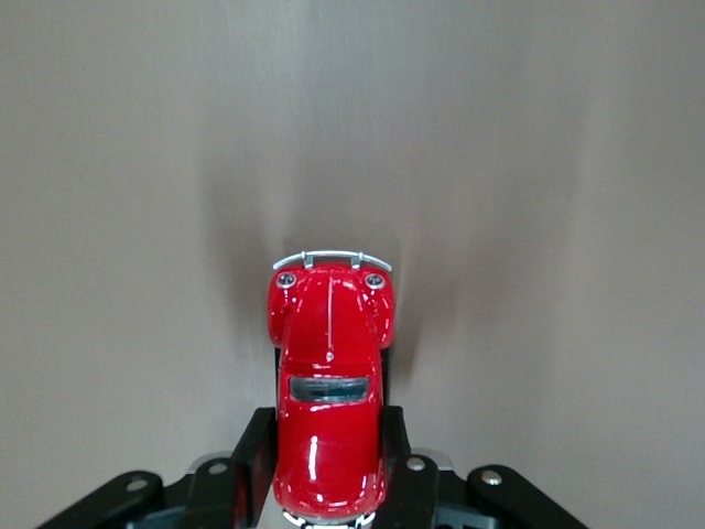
In camera coordinates, point [230, 422] has a depth of 7.1 inches.
The range from the camera to point [60, 425] is 7.1 inches.
Of the two, point [652, 433] and point [82, 170], the farther is point [652, 433].
Point [186, 423] lies at roughly 7.1 inches from the camera.
The vector from point [585, 202] to point [495, 303] has a length of 2.0 inches.
From the lens, point [585, 202] is about 6.4 inches away.
